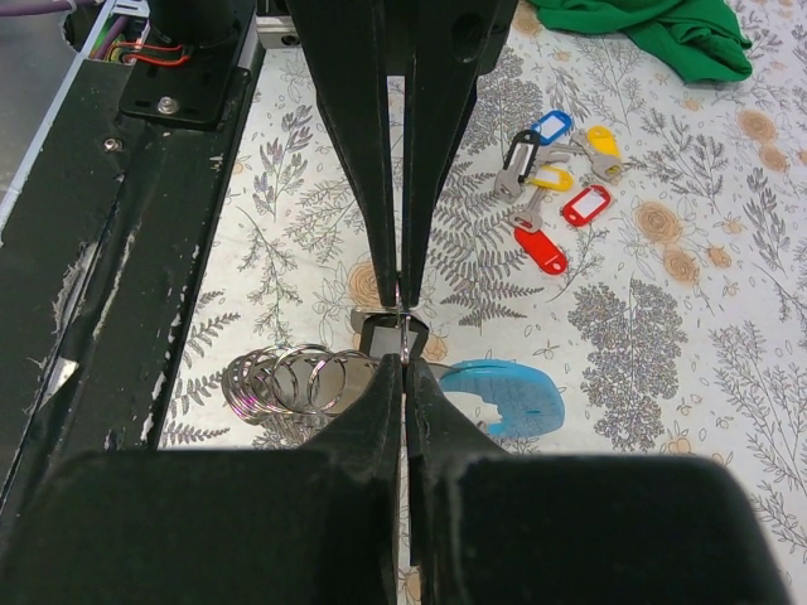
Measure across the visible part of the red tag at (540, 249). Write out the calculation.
True size ≈ 4.4 cm
Edges: (520, 229), (562, 271)
Size in the image = √((562 − 520)² + (271 − 229)²) = 59 px
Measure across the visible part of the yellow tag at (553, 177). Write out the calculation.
True size ≈ 3.1 cm
Edges: (536, 174), (573, 182)
Size in the image = √((573 − 536)² + (182 − 174)²) = 38 px
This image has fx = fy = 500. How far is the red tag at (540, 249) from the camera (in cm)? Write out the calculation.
Distance = focal length × true size ÷ size in the image = 500 × 4.4 ÷ 59 = 37.3 cm
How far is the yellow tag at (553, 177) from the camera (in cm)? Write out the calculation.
Distance = focal length × true size ÷ size in the image = 500 × 3.1 ÷ 38 = 40.8 cm
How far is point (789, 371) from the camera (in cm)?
35.7
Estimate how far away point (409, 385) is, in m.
0.119
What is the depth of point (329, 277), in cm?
33.4
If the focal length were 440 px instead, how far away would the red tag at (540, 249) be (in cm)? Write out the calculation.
Distance = focal length × true size ÷ size in the image = 440 × 4.4 ÷ 59 = 32.8 cm
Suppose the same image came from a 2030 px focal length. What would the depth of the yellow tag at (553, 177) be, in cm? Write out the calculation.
Distance = focal length × true size ÷ size in the image = 2030 × 3.1 ÷ 38 = 165.6 cm
